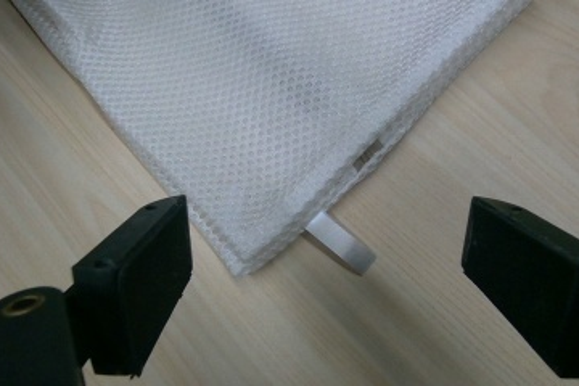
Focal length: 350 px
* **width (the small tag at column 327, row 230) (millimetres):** 11
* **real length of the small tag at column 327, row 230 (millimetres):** 30
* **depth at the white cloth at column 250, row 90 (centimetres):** 17.0
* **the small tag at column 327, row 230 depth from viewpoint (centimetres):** 15.2
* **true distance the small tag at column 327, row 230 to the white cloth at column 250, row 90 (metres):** 0.077
